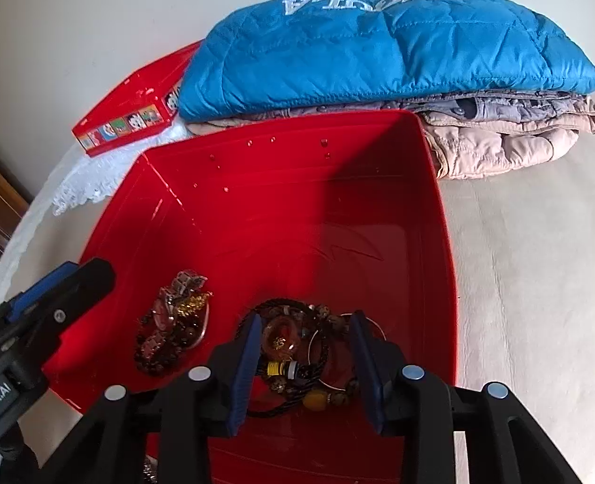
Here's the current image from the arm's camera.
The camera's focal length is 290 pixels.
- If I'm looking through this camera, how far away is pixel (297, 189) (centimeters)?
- Roughly 25.4 cm from the viewpoint.
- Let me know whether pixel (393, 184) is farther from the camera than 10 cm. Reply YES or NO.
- YES
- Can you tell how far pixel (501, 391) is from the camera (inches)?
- It's about 2.4 in away.
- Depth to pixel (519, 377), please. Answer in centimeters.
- It's about 12.4 cm away.
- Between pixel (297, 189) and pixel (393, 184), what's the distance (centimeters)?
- It's about 8.3 cm.
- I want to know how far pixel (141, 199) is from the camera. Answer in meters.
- Its depth is about 0.249 m.
